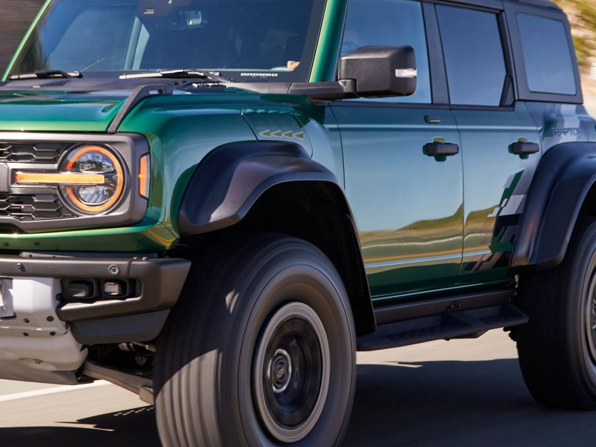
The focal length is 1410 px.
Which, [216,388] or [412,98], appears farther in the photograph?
[412,98]

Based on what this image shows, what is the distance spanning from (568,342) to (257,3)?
2342 mm

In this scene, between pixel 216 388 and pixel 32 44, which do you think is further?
pixel 32 44

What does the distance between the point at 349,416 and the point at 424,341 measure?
46cm

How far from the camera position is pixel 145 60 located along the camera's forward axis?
235 inches

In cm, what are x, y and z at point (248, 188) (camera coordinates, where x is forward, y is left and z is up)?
(483, 17, 12)

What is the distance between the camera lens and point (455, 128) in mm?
6411

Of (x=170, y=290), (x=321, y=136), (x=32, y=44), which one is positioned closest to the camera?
(x=170, y=290)

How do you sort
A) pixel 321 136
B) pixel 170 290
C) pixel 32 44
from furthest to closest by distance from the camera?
pixel 32 44 → pixel 321 136 → pixel 170 290

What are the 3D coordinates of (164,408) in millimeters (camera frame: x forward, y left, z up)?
(4761, 451, -627)

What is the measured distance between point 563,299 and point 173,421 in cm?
286

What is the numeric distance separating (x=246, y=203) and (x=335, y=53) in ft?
3.93

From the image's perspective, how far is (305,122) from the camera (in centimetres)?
538

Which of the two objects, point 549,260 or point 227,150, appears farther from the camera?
point 549,260

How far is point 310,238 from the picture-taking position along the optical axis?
18.5 ft

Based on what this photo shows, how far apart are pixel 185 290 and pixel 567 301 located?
2.79 m

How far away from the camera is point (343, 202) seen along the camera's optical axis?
542 cm

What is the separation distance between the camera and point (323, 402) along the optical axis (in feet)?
17.2

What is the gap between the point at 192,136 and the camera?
4.77 metres

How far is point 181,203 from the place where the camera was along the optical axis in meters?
4.70

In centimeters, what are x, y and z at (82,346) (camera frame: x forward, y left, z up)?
(466, 72, -41)

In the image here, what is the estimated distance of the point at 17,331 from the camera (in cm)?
462

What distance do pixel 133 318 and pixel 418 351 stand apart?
4743 millimetres
